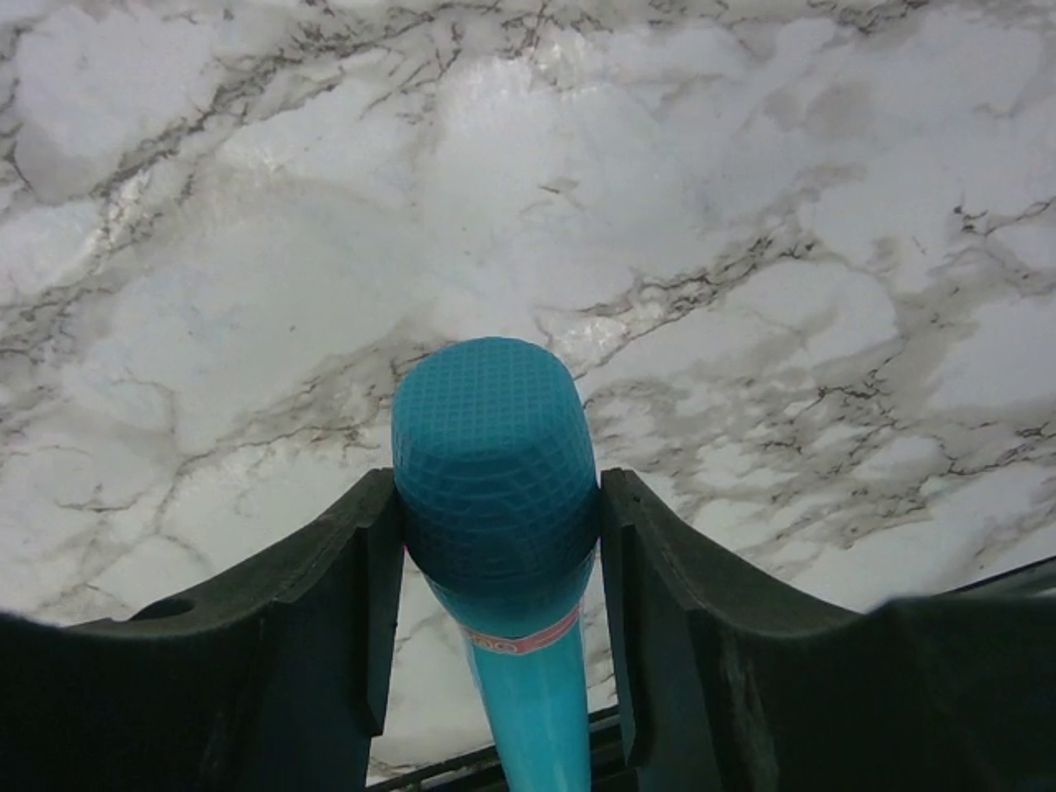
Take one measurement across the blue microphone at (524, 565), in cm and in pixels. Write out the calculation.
True span ≈ 3.5 cm
Edges: (429, 580), (592, 556)
Span in pixels = sqrt((592 - 429)^2 + (580 - 556)^2) = 165 px
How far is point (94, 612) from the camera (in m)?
0.280
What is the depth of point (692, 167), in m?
0.250
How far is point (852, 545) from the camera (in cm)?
32.4
